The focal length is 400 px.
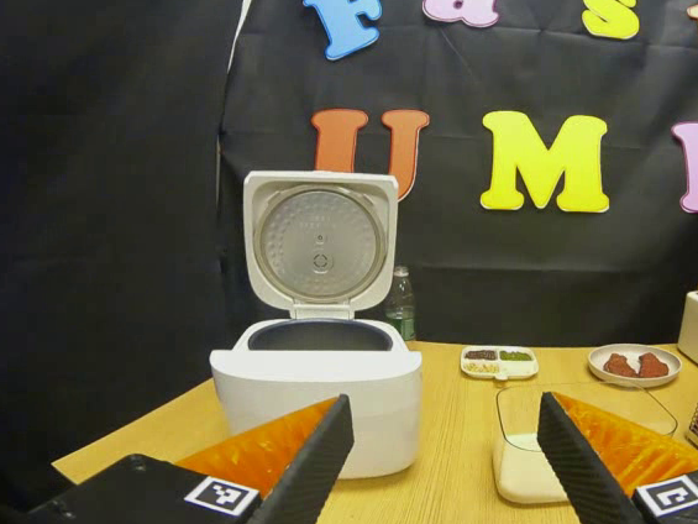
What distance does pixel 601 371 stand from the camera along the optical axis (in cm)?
60.1

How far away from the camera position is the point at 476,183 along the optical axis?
0.929 meters

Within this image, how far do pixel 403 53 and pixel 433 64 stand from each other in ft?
0.320

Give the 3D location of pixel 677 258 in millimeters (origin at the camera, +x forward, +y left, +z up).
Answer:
(763, -838, -11)

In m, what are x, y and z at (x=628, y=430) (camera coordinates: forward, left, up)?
(0.093, -0.083, -0.066)

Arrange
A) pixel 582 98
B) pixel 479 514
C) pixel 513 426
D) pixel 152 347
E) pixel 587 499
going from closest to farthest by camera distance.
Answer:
pixel 587 499
pixel 479 514
pixel 513 426
pixel 582 98
pixel 152 347

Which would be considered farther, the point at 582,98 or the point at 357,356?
the point at 582,98

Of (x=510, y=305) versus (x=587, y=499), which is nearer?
(x=587, y=499)

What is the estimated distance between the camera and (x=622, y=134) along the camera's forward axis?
77.2cm

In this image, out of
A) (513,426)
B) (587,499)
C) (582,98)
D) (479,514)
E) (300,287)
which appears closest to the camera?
(587,499)

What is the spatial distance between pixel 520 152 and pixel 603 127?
23.9 cm

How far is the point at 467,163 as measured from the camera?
3.057ft

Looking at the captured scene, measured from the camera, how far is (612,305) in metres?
0.848

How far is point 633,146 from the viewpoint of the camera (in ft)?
2.510

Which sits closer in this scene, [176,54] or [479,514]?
[479,514]

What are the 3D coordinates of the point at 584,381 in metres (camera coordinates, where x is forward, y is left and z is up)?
(0.614, -0.422, -0.270)

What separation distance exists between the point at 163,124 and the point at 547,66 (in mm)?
1030

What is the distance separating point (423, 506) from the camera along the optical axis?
35.7 centimetres

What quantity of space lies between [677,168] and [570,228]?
14.16 inches

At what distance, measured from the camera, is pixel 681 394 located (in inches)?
18.46

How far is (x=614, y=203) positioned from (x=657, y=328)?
16.53 inches

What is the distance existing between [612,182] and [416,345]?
2.218 ft

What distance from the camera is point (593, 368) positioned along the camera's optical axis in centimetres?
62.1
